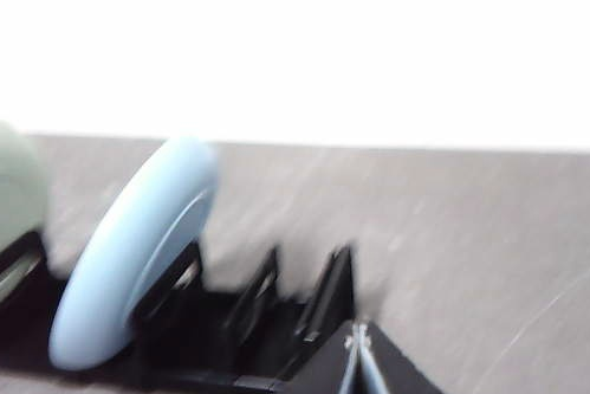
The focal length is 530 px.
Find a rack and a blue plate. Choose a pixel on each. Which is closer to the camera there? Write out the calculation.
Rack: pixel (266, 327), depth ≈ 46.6 cm
Blue plate: pixel (131, 251), depth ≈ 33.4 cm
Depths: 33.4 < 46.6
Closer: blue plate
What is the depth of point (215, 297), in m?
0.495
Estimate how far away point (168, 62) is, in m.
0.826
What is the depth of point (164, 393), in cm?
41.6
